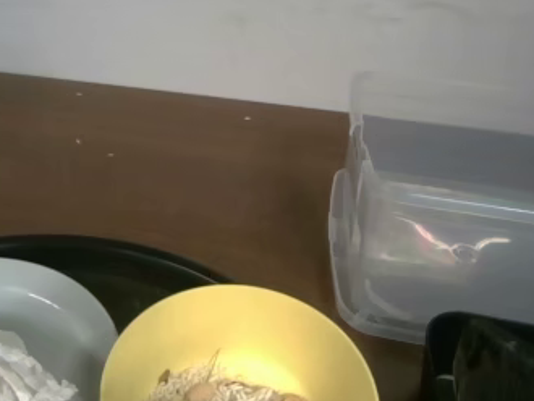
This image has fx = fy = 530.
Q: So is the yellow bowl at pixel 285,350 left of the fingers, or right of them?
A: Right, as far as I can tell.
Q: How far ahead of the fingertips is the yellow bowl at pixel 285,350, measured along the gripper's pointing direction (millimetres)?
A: 129 millimetres ahead.
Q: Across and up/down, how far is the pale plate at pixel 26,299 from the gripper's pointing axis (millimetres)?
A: Move the gripper 109 millimetres left and 142 millimetres down.
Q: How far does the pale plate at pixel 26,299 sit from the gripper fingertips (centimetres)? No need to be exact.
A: The pale plate at pixel 26,299 is 25 centimetres away.
